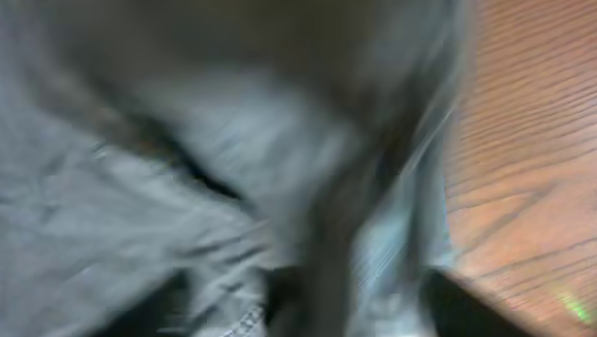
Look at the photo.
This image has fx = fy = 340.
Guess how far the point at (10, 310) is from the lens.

197 mm

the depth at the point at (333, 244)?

217 mm

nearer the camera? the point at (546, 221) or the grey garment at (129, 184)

the grey garment at (129, 184)

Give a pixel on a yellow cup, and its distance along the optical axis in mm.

I don't see any yellow cup in this image.

